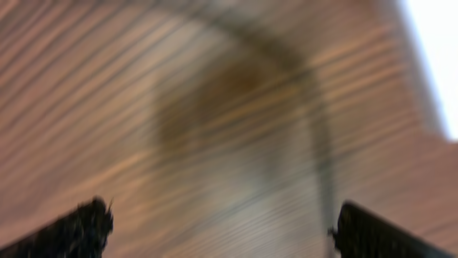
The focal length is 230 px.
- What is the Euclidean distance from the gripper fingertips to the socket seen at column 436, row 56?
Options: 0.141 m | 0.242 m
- 0.141 m
